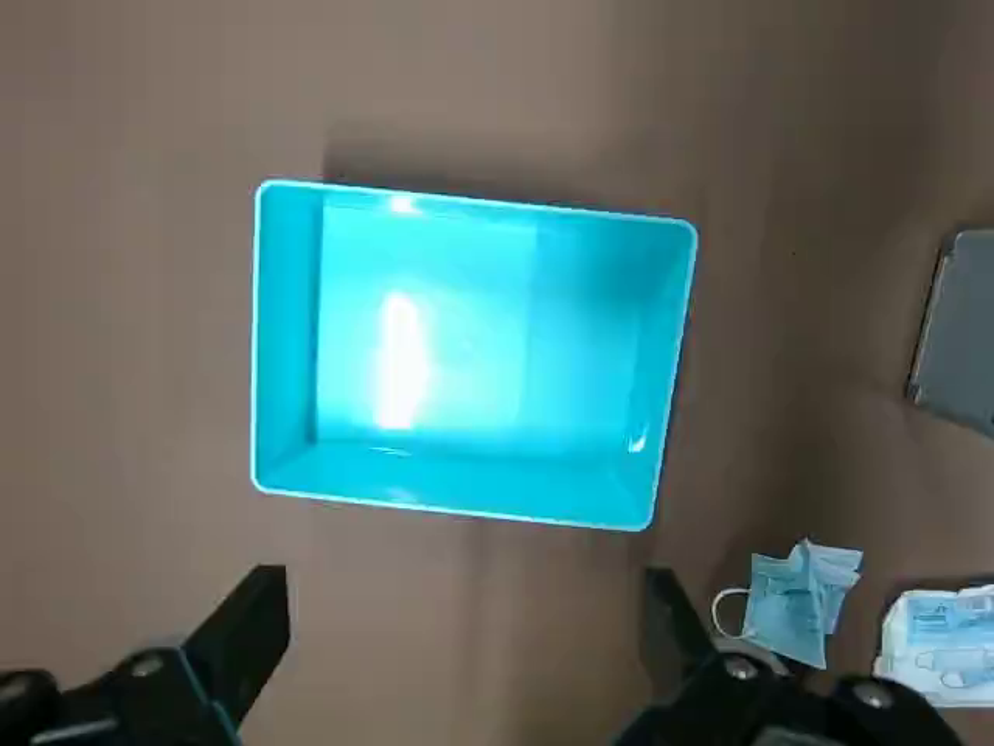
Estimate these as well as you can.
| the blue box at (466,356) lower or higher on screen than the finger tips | Higher. |
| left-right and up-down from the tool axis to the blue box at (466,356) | Left by 28 mm, then up by 23 mm. |
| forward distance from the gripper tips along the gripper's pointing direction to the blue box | 396 mm. |
